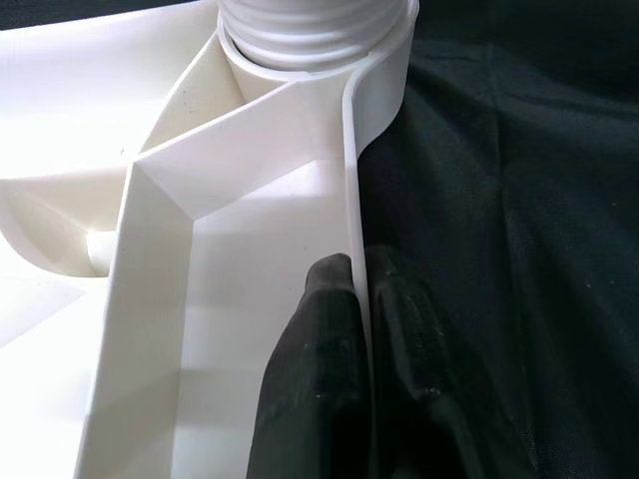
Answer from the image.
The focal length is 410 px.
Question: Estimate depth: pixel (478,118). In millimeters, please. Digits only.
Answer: 126

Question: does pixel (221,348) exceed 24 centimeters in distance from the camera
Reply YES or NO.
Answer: NO.

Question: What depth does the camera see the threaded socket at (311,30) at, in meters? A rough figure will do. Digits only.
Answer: 0.10

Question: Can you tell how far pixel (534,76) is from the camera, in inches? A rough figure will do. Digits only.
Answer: 5

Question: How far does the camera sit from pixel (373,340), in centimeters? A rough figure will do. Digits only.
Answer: 7

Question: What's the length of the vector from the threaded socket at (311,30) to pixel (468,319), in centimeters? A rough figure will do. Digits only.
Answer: 8

